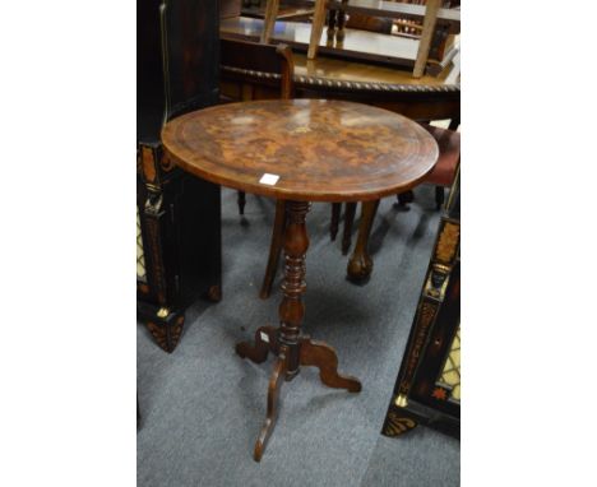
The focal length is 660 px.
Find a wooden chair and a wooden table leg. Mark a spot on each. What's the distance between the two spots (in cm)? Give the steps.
Wooden chair: pixel (281, 78), depth: about 173.2 cm
Wooden table leg: pixel (290, 329), depth: about 164.6 cm
Gap in the image plane: about 65.1 cm
Depth gap = 173.2 - 164.6 = 8.6 cm
Total distance = sqrt(gap in the image plane^2 + depth gap^2) = sqrt(65.1^2 + 8.6^2) = 65.7 cm
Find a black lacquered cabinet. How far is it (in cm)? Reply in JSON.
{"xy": [433, 339], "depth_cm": 145.6}
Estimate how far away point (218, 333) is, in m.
1.92
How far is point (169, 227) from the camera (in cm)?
168.7
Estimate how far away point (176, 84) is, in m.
1.55
